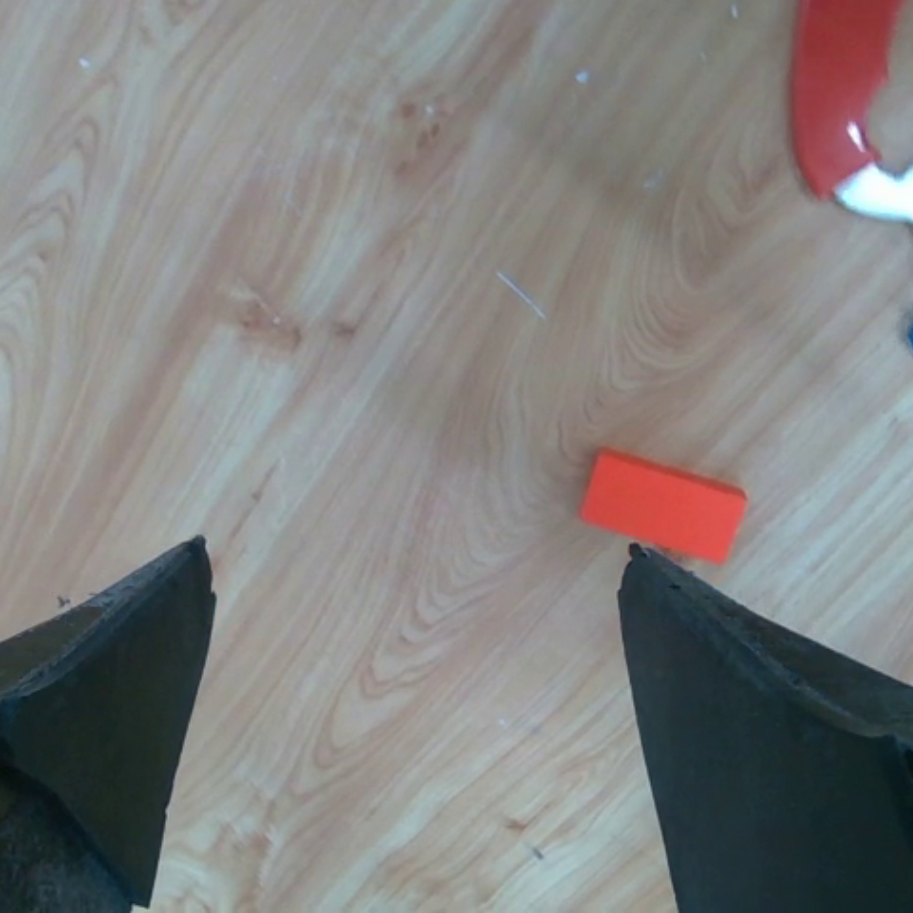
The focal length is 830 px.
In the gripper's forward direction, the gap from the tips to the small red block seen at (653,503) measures 8.3 centimeters.
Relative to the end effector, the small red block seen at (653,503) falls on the right.
